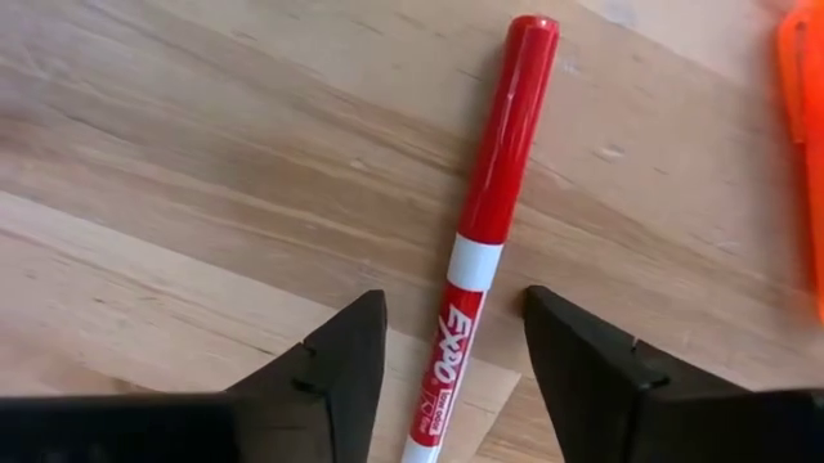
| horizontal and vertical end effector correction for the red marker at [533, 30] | 9 millimetres right / 63 millimetres up |
